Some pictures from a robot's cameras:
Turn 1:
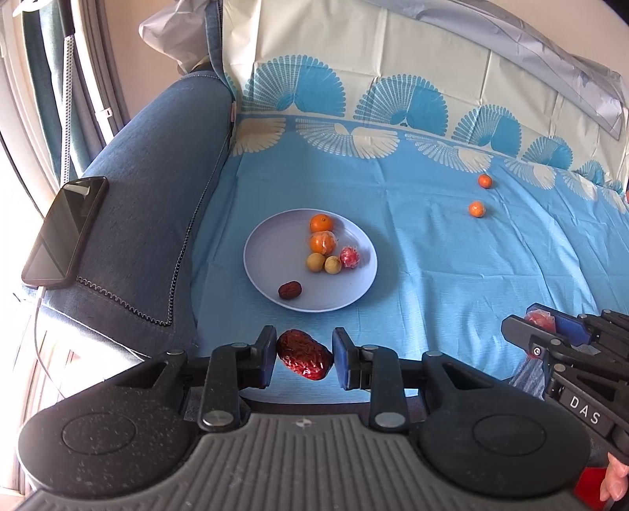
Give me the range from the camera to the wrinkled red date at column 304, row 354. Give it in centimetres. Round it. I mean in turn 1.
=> 13
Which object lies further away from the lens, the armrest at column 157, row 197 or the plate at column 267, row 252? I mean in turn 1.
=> plate
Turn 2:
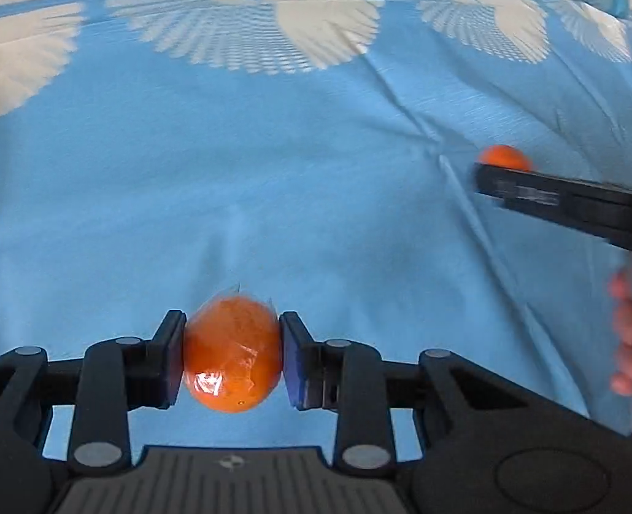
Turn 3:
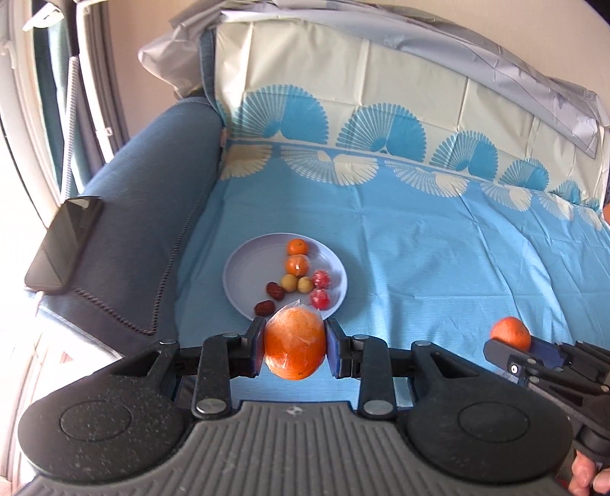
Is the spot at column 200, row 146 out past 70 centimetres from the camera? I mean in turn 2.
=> No.
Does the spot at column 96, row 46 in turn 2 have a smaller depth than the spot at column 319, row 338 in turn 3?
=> No.
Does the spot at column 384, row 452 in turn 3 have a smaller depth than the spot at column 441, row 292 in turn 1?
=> Yes.
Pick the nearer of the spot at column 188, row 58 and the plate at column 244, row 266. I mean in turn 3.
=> plate at column 244, row 266
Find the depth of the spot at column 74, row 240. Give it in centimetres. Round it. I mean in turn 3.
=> 28
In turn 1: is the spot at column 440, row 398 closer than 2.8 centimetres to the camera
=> No.
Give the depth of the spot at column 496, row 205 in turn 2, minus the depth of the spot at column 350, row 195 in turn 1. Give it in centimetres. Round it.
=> -24
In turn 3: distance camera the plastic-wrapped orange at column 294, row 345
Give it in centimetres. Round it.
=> 13
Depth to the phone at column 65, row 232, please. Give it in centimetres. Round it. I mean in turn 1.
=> 25
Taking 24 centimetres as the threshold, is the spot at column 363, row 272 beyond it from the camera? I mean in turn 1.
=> Yes.
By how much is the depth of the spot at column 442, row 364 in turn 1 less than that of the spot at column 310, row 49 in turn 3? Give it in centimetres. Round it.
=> 52
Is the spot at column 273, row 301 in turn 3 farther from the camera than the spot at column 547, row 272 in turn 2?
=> Yes.
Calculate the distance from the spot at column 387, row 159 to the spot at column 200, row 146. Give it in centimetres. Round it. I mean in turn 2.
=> 13
